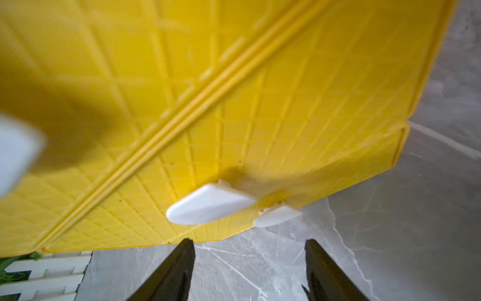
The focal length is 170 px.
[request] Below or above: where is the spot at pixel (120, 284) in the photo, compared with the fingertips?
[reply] Below
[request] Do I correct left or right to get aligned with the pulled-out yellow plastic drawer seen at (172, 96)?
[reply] Left
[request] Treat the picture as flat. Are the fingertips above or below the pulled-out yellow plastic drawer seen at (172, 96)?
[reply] Below
